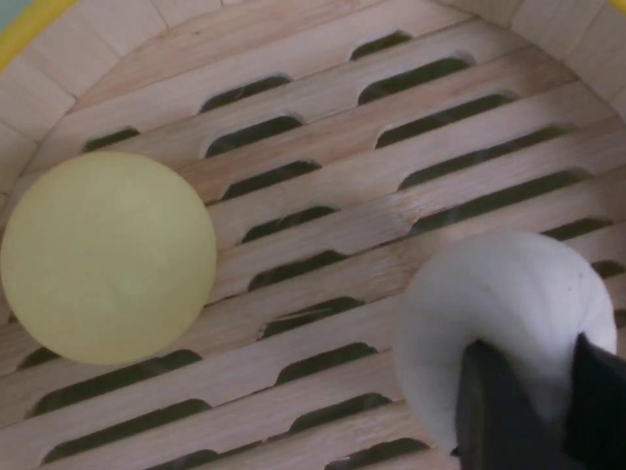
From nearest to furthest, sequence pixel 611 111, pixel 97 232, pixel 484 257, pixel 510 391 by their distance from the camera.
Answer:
pixel 510 391 → pixel 484 257 → pixel 97 232 → pixel 611 111

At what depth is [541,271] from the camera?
111 millimetres

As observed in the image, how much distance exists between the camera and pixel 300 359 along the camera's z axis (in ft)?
0.542

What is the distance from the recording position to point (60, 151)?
0.597 feet

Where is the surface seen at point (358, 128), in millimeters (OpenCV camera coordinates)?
(13, -31, 174)

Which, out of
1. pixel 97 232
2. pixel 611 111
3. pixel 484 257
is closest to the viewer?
pixel 484 257

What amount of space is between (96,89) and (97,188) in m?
0.057

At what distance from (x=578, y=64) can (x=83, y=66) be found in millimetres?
141

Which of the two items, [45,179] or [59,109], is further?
[59,109]

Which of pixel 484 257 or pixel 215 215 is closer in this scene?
pixel 484 257

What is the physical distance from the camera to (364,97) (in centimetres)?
17.9

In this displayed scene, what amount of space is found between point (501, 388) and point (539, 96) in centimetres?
11.1

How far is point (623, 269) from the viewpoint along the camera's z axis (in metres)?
0.163

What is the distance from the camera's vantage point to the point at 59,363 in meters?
0.171

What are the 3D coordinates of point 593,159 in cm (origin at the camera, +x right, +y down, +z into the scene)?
(7.9, -2.1, 17.1)

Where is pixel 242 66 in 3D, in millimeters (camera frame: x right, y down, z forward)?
(-22, -51, 181)

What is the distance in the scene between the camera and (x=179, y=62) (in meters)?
0.183

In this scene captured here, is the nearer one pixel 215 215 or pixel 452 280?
pixel 452 280

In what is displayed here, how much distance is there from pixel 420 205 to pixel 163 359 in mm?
86

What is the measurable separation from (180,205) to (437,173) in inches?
2.92

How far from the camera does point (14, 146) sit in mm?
173

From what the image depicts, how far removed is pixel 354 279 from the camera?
16.6 centimetres

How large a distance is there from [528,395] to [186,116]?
0.414ft
